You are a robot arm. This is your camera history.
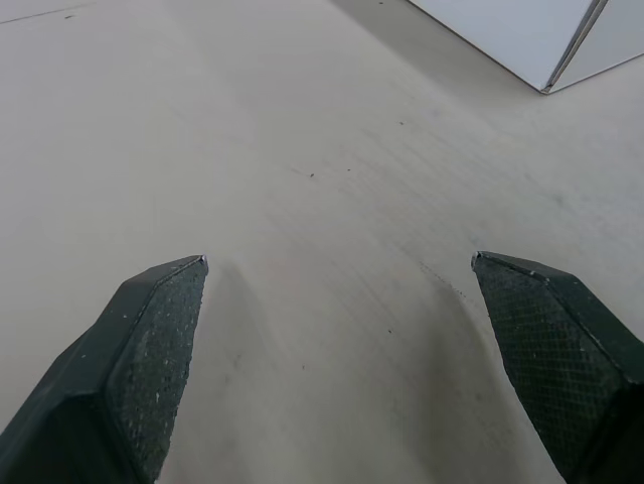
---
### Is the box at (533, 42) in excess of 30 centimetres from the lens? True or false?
False.

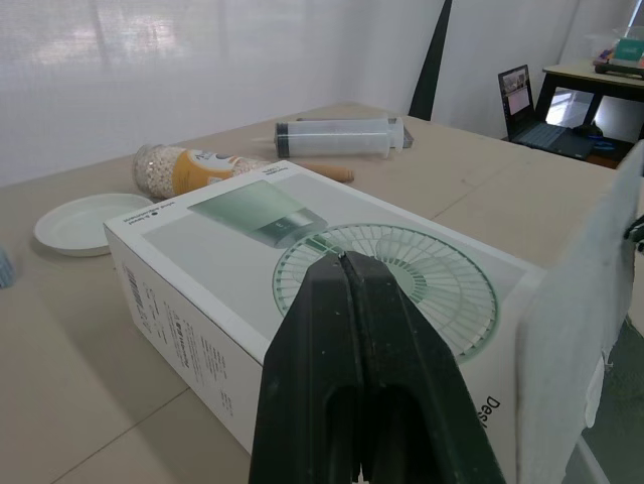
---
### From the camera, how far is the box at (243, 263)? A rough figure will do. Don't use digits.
Twenty centimetres.

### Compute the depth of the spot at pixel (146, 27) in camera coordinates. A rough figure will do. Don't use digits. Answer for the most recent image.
Fifty-eight centimetres.

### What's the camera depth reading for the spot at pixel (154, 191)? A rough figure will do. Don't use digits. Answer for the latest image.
Thirty-nine centimetres.

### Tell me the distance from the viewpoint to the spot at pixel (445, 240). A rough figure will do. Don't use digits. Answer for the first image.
Twelve centimetres.

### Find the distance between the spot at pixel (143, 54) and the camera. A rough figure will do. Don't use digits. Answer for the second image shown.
Fifty-nine centimetres.

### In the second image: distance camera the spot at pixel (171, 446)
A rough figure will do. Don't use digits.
Twenty centimetres.

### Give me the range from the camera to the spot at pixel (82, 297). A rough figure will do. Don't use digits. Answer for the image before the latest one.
Ten centimetres.

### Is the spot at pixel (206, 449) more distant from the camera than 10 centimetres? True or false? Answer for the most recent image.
True.

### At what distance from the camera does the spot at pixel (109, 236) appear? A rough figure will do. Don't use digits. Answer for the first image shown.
Twelve centimetres.

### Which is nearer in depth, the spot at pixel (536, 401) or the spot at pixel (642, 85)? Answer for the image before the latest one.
The spot at pixel (536, 401).

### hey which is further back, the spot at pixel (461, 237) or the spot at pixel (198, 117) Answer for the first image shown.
The spot at pixel (198, 117).

